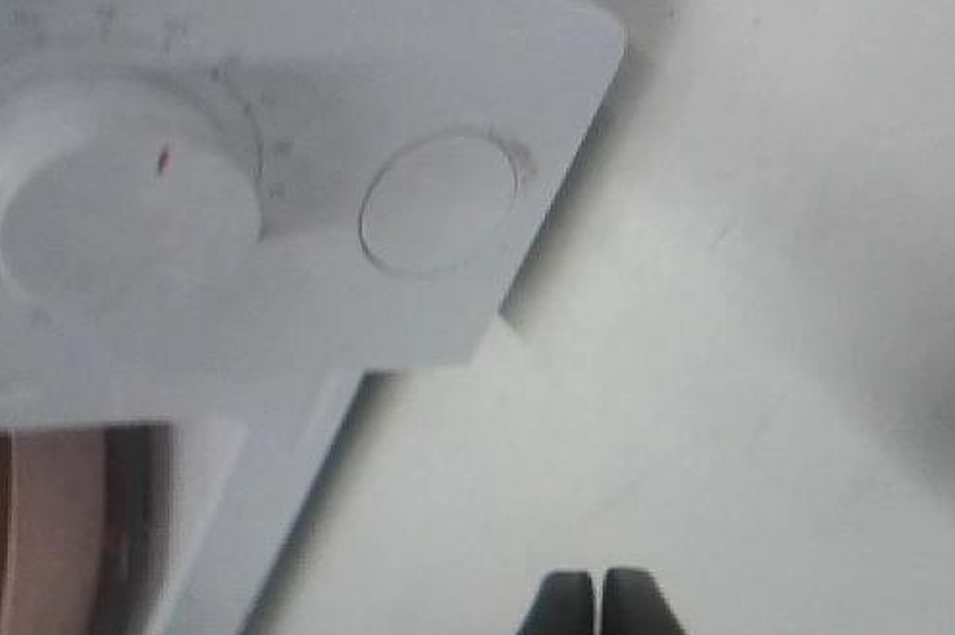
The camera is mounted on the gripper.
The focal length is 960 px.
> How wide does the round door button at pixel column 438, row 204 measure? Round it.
3 cm
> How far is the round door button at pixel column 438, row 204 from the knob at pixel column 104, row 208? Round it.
7 cm
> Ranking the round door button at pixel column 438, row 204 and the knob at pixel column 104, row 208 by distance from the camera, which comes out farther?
the round door button
